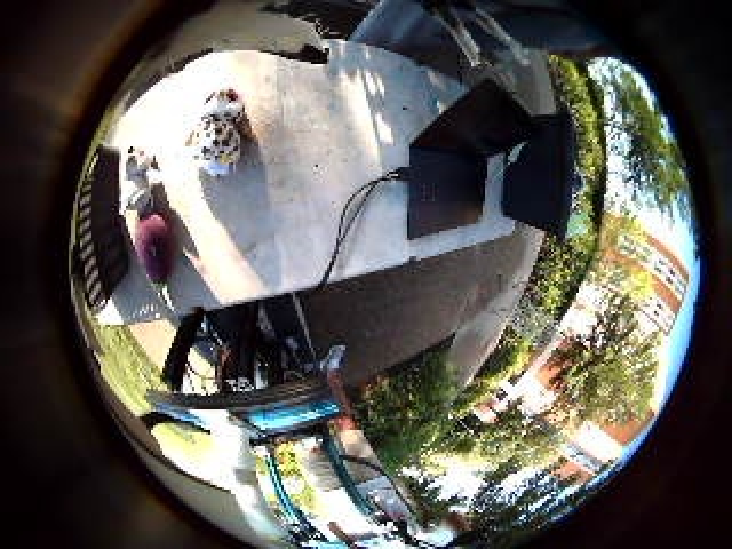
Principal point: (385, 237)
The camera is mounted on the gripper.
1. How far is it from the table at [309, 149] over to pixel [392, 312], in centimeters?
Straight line: 123.6 cm.
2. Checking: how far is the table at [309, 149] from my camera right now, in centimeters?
Roughly 28.5 cm from the viewpoint.
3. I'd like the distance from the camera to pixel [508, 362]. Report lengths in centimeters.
324.2 cm.
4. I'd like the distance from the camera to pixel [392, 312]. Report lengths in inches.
Roughly 51.5 in from the viewpoint.
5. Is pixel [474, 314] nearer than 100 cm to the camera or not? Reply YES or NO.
NO.
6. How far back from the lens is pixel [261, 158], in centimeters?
Maybe 24.9 cm.
